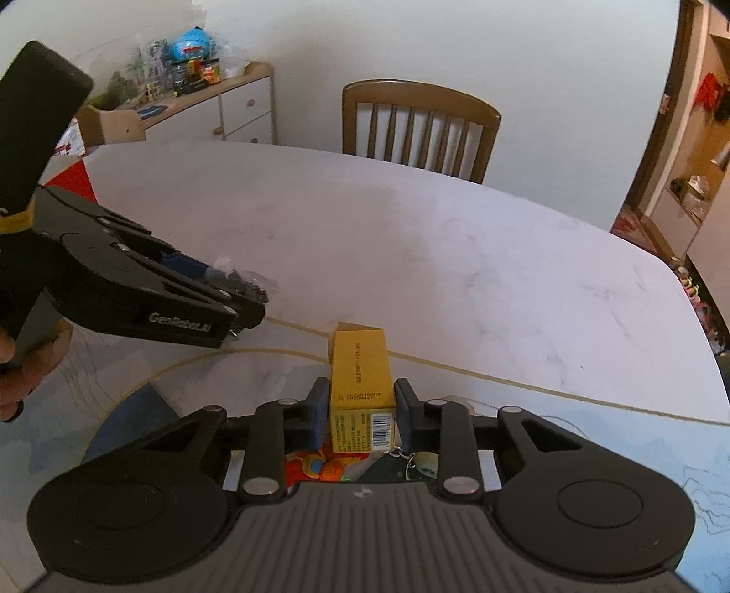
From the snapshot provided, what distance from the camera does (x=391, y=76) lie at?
0.887 meters

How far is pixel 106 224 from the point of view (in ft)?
0.461

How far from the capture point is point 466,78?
0.828 metres

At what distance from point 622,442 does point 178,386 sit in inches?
12.57

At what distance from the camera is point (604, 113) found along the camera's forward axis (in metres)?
0.736

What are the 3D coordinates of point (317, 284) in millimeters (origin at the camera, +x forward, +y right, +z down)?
(274, -35, -15)

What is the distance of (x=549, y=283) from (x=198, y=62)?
108.2cm

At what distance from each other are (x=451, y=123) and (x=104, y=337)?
0.961 metres

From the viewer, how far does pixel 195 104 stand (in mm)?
674

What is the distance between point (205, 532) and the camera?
0.041 m

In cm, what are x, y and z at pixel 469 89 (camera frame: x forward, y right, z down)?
(85.0, 32.8, -64.8)

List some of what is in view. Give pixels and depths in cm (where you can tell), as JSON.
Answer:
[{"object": "bag", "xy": [247, 285], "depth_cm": 21.0}, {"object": "small keychain", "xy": [413, 459]}, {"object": "wooden chair", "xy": [419, 93], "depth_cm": 80.5}, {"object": "yellow box", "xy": [363, 379], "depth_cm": 14.6}]

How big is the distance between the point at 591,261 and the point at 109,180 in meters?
0.693

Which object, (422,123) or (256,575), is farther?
(422,123)

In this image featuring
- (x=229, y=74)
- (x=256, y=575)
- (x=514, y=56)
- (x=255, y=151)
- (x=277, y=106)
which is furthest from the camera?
(x=277, y=106)

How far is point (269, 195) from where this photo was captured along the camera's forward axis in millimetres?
369

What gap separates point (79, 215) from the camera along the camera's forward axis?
12.6 centimetres
